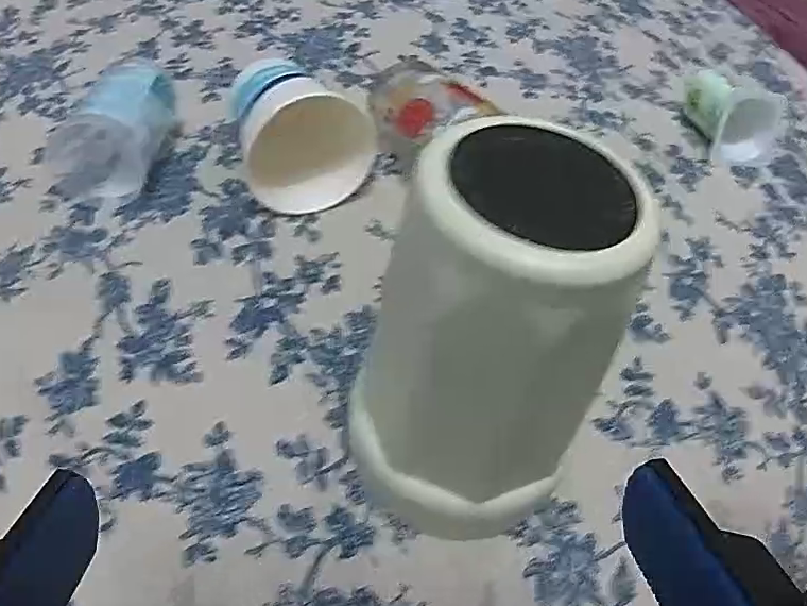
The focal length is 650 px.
### Quick check: the cream tumbler cup at pixel [526, 238] wider than 29 mm?
yes

### How much distance separates the camera from the white paper cup at pixel [308, 141] (mm)? Roughly is fine.
334

### Farther one, the small white-green cup at pixel [738, 118] or the cream tumbler cup at pixel [526, 238]?
small white-green cup

